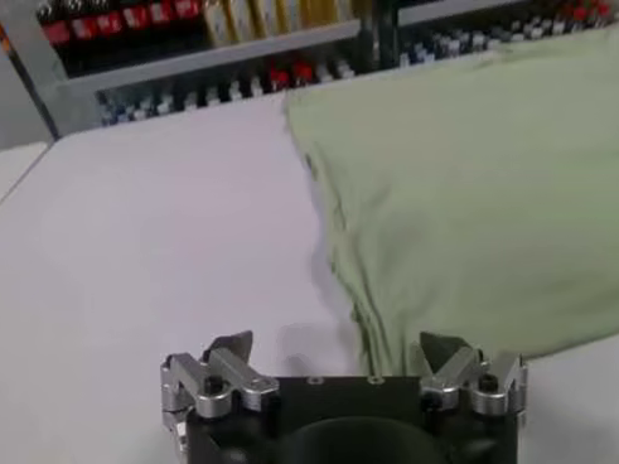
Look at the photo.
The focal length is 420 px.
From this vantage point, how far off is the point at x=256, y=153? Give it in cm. Approximately 47.0 centimeters.
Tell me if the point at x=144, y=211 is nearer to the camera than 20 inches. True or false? True.
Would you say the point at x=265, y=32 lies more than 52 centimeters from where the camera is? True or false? True.
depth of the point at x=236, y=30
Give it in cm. Approximately 119.1 centimeters.
